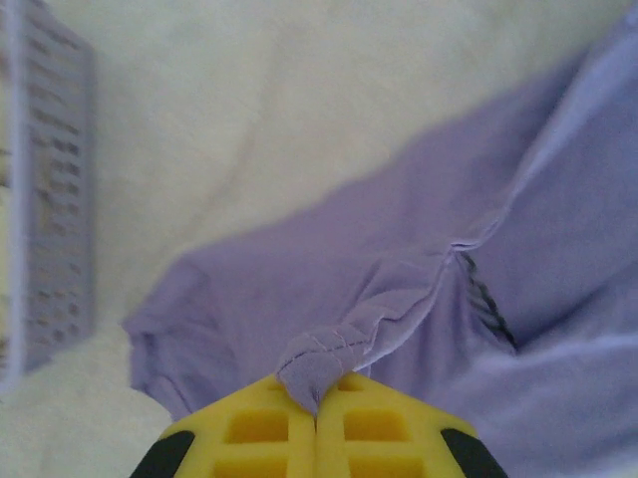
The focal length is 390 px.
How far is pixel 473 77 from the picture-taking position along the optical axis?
0.875ft

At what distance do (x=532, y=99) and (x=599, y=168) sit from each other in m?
0.063

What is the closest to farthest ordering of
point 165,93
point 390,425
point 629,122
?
point 390,425 < point 629,122 < point 165,93

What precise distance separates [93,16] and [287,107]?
17.5 cm

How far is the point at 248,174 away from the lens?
0.290 meters

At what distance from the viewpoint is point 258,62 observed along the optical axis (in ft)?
0.941

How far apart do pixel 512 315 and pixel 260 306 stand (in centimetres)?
17.4

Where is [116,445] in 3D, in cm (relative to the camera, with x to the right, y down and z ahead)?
(-15.9, 16.6, 31.2)

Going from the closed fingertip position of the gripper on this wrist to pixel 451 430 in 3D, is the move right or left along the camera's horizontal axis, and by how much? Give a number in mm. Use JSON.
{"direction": "right", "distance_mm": 21}

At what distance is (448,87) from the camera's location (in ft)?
0.883

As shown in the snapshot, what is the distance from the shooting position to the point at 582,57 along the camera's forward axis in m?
0.257

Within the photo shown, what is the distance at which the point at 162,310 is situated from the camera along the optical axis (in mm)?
300

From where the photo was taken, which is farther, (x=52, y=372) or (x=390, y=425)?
(x=52, y=372)

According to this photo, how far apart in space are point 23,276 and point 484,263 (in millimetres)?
294

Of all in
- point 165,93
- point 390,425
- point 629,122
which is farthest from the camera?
point 165,93

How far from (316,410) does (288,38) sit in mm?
279

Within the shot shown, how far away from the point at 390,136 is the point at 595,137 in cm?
13.1

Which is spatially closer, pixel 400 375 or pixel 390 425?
pixel 390 425

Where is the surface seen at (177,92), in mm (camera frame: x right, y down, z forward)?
(-103, -113, 296)

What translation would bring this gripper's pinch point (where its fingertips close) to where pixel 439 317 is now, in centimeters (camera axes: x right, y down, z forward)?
(8.4, 1.6, 16.9)

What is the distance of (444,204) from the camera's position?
0.270 m

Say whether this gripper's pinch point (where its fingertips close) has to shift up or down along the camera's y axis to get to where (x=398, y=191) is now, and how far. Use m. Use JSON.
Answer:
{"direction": "up", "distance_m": 0.069}

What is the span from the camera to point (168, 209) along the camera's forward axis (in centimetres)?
30.0

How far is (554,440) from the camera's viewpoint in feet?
0.849

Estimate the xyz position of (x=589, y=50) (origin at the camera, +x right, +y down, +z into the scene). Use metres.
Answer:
(0.183, -0.126, 0.256)

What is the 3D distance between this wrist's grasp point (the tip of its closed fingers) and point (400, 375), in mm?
194
